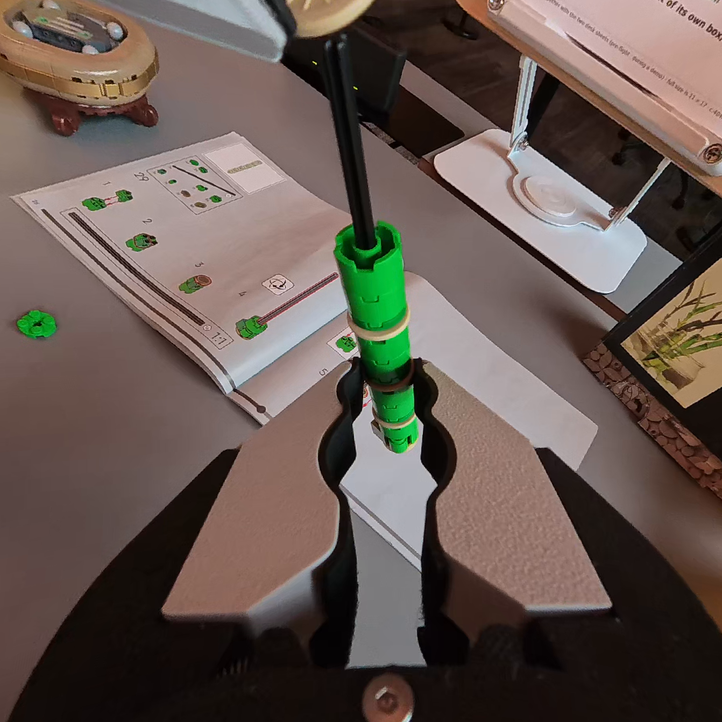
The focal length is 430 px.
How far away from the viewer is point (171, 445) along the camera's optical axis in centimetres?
23.2

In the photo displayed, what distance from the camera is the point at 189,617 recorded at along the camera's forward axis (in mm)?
62

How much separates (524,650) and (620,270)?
1.520ft

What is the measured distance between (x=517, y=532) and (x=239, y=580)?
0.153ft

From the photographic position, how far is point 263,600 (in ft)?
0.21

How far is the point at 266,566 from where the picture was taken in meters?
0.07

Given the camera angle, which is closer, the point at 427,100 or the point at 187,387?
the point at 187,387

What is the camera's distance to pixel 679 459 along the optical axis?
30.0 centimetres

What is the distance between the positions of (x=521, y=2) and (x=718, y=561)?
1.363 feet

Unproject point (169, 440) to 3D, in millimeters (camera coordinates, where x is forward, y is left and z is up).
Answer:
(233, 99, -43)

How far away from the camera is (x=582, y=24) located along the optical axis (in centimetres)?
31.7

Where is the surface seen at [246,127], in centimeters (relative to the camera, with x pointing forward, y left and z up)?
(41.3, 9.8, 20.2)

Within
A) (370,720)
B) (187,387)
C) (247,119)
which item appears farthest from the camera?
(247,119)

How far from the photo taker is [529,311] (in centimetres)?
36.4

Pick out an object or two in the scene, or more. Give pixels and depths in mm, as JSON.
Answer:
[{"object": "open instruction booklet", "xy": [192, 248], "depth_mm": 314}, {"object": "black axle", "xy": [346, 136], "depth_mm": 83}]

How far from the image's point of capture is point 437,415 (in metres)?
0.10

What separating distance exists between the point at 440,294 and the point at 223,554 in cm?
29.9

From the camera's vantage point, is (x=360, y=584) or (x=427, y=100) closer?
(x=360, y=584)
